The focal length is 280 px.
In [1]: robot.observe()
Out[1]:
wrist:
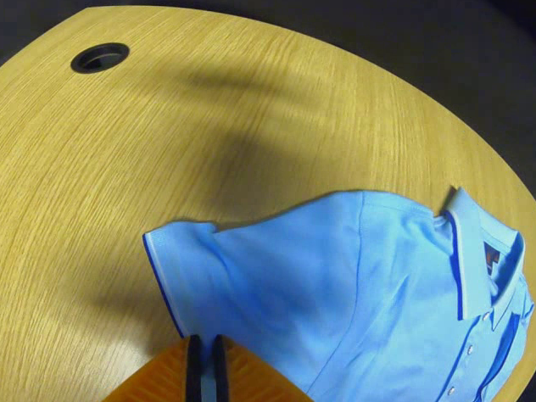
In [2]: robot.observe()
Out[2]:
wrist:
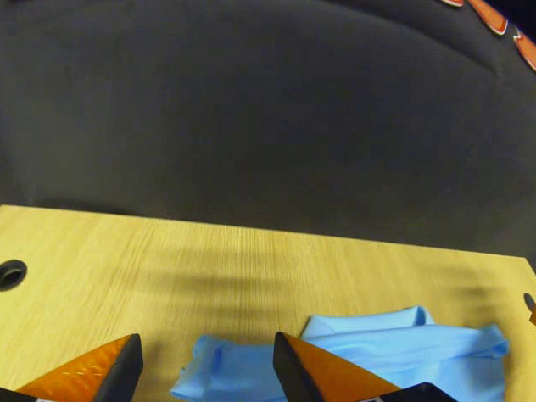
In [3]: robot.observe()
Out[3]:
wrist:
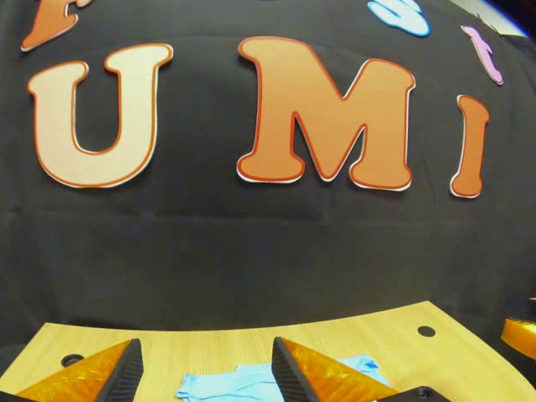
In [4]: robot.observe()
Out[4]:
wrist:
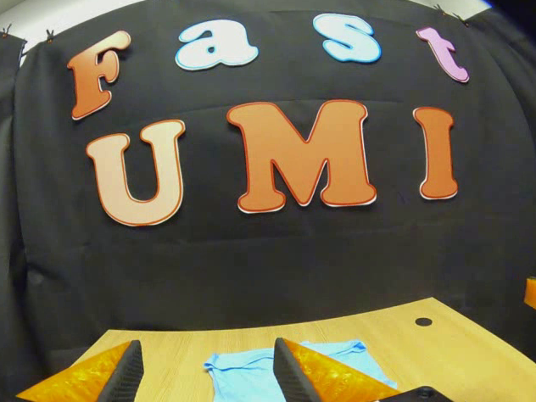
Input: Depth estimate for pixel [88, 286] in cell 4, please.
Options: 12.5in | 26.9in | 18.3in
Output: 26.9in
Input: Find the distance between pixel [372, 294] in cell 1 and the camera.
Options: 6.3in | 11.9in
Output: 6.3in
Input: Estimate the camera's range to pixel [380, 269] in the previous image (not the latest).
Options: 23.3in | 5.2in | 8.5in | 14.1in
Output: 23.3in
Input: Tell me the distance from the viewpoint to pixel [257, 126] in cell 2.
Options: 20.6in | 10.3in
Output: 10.3in
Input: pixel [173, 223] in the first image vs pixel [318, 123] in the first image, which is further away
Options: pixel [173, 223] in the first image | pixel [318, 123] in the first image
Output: pixel [318, 123] in the first image
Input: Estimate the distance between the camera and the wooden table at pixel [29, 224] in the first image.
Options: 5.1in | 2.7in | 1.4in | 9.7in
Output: 5.1in
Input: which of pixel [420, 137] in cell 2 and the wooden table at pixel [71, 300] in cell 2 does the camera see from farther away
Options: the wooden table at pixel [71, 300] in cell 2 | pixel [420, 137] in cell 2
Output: pixel [420, 137] in cell 2
